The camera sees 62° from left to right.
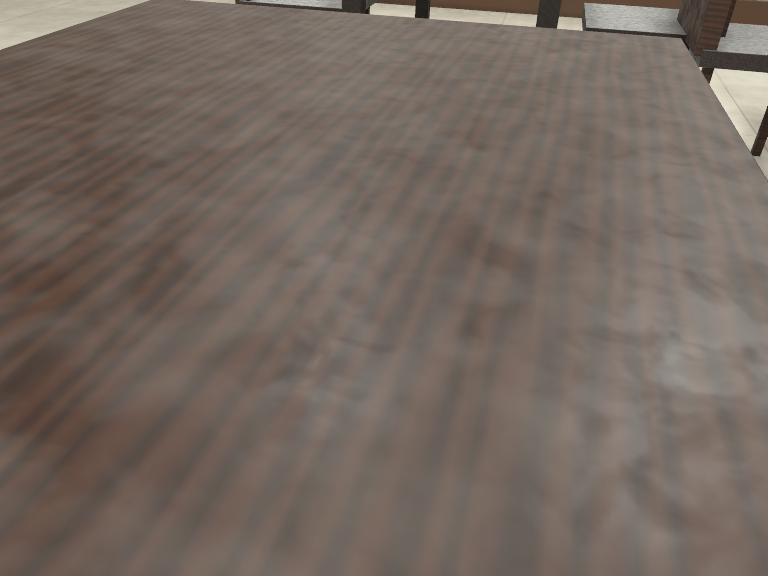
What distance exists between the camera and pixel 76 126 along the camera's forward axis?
47.6cm

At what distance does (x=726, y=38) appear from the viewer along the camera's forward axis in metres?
2.05

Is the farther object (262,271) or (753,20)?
(753,20)

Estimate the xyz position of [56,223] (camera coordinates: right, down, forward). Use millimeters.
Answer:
(-182, -36, 353)

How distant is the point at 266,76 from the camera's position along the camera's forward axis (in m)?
0.59

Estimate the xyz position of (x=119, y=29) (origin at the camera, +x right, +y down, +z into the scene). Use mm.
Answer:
(-305, -298, 732)

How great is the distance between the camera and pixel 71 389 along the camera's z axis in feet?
0.81

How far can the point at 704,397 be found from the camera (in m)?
0.25

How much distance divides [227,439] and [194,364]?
4.5 centimetres

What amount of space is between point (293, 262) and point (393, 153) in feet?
0.51

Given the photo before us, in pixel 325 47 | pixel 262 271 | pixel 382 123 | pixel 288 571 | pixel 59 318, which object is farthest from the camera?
pixel 325 47

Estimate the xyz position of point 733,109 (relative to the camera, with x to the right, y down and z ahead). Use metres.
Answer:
(1.581, -0.807, 2.870)

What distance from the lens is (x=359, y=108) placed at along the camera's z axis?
0.53m

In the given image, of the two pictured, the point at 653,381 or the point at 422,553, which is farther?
the point at 653,381

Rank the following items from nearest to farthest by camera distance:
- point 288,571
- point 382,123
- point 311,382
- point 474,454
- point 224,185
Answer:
point 288,571, point 474,454, point 311,382, point 224,185, point 382,123

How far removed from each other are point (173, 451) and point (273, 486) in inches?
1.56

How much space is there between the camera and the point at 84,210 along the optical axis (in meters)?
0.37

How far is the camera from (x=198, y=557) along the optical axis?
0.619 ft

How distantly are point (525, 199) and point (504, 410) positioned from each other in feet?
0.61

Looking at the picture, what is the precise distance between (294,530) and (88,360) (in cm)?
12.1

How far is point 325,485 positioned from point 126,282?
15.8 centimetres

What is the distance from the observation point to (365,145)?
1.505 feet
